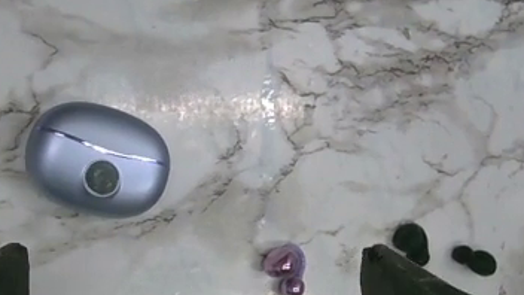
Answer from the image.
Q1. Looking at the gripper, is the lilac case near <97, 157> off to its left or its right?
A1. Left, as far as I can tell.

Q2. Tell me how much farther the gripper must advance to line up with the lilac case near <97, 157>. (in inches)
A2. Approx. 3.4 inches.

